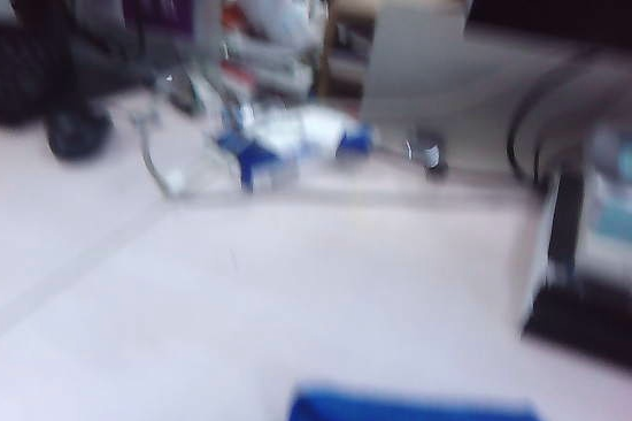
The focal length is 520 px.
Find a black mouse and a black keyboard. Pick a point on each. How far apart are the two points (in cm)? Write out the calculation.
Black mouse: pixel (78, 127), depth ≈ 54.6 cm
Black keyboard: pixel (0, 74), depth ≈ 61.3 cm
Offset across the image ≈ 14.1 cm
Depth offset = 61.3 - 54.6 = 6.7 cm
Total distance = sqrt(offset across the image^2 + depth offset^2) = sqrt(14.1^2 + 6.7^2) = 15.6 cm
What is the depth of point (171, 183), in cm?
51.3
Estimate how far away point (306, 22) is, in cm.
73.9
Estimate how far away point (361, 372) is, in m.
0.349
